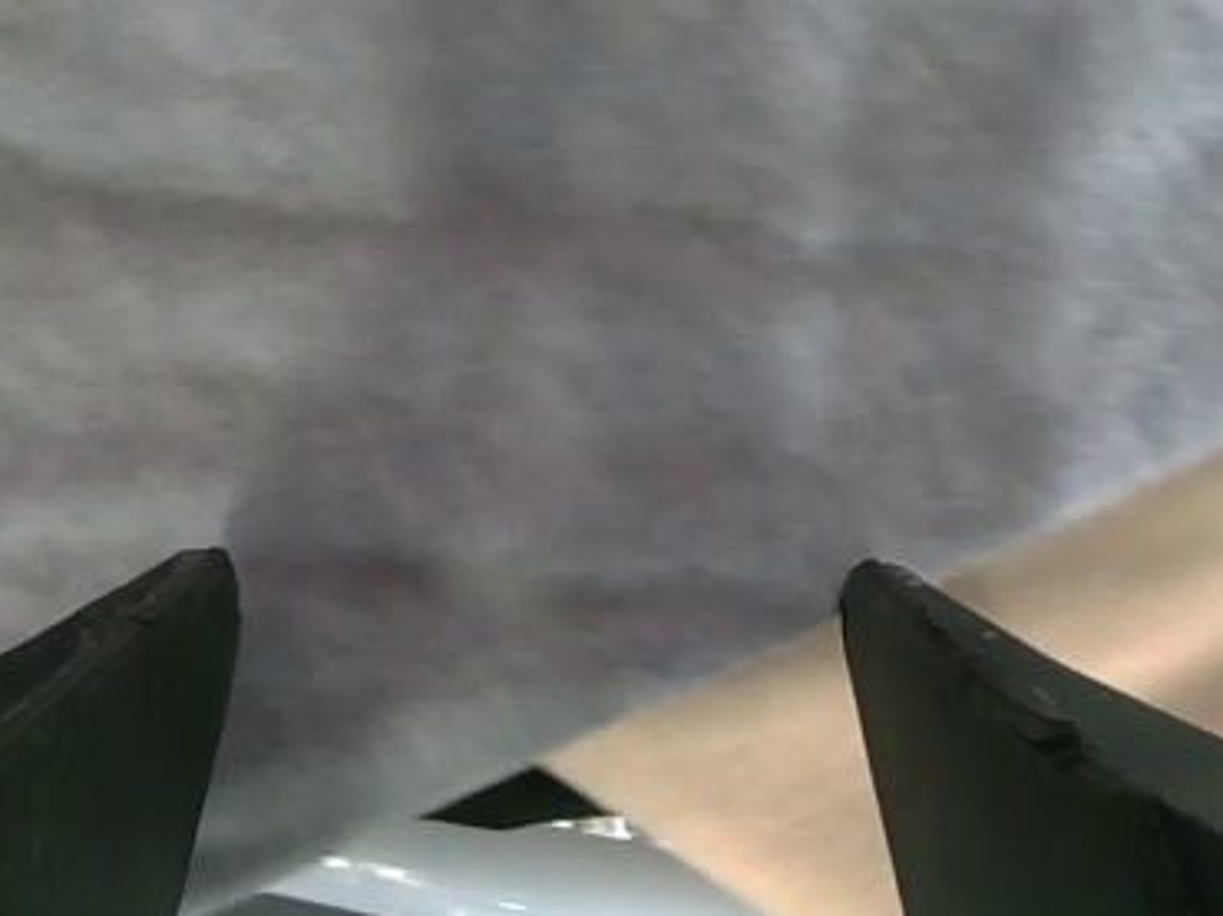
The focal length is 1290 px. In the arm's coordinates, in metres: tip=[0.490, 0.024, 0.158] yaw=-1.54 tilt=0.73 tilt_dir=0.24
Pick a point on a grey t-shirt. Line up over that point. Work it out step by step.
Grey t-shirt: at (563, 133)
Where the gripper would land: (558, 567)
Offset right in the picture ≈ 0.000 m
Offset up in the picture ≈ 0.053 m
Picture right, in the arm's axes = (cos(yaw), sin(yaw)) = (cos(-1.54), sin(-1.54)) = (0.031, -1.000)
Picture up, in the arm's axes = (-sin(yaw), cos(yaw)) = (1.000, 0.031)
Move = offset right × picture right + offset up × picture up = 0.000 × (0.031, -1.000) + 0.053 × (1.000, 0.031) = (0.053, 0.002) m
Goal = tip + move = (0.490, 0.024) + (0.053, 0.002) = (0.543, 0.026) m
Distance to move = √(0.053² + 0.002²) = 0.053 m
Lined up to begin with (within 0.02 m)? 0.053 ≥ 0.02, so no
